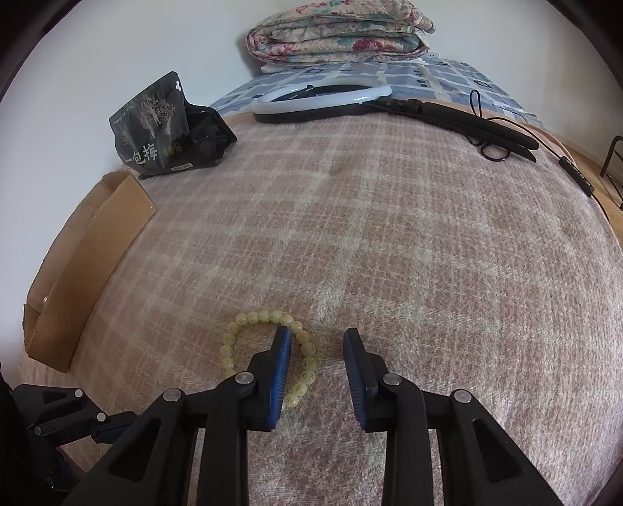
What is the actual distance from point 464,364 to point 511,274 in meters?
0.07

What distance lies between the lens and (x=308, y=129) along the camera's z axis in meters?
0.27

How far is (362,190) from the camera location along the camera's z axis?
186 mm

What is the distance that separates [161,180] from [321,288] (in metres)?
0.33

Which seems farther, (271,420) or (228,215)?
(228,215)

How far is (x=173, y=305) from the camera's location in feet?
0.52

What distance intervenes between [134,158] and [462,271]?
467 mm

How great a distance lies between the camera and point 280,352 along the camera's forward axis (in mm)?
95

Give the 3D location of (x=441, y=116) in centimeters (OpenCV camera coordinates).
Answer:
(16.1, -19.3, 22.2)

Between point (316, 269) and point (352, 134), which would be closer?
point (316, 269)

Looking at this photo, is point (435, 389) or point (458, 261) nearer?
point (435, 389)

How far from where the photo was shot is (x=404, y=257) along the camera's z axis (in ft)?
0.47

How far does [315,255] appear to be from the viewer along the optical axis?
158mm

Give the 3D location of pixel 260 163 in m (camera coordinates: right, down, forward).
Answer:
(-0.059, -0.119, 0.244)

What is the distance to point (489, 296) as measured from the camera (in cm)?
11.6

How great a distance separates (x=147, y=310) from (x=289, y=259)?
12.8 centimetres

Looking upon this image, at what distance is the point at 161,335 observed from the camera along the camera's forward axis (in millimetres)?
147

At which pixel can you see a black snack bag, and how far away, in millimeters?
(163, 129), 237 millimeters

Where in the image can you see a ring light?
[319,99]
